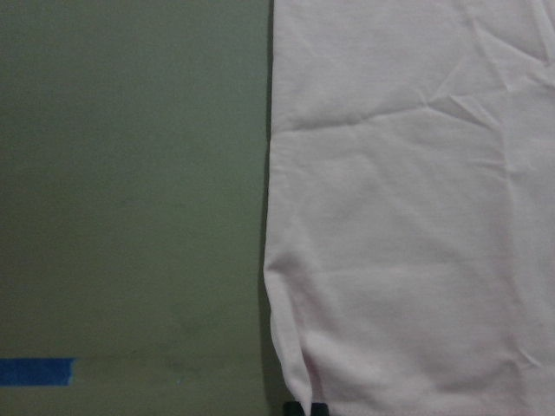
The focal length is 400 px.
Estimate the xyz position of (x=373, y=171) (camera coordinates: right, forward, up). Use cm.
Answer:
(4.1, 17.3, 1.7)

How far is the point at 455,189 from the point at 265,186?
0.082 m

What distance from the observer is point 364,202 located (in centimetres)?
17.0

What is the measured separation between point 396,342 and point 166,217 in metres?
0.106

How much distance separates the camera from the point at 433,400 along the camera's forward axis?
0.162 metres

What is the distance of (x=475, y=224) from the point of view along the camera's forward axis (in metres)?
0.173

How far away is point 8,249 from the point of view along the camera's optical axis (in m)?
0.157

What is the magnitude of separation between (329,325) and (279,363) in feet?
0.082

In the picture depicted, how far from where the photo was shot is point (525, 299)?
6.70 inches

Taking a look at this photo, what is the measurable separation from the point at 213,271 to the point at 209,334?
25mm

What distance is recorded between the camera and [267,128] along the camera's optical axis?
173 millimetres

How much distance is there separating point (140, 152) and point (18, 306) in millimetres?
75

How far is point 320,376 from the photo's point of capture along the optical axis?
159 mm

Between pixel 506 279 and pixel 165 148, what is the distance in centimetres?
15.4

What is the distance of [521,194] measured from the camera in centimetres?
17.6

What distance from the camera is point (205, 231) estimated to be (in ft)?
0.538

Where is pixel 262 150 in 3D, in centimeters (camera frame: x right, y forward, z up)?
(-0.7, 17.1, 2.5)

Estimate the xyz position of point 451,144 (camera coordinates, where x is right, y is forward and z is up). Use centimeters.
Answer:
(7.6, 17.7, 2.9)
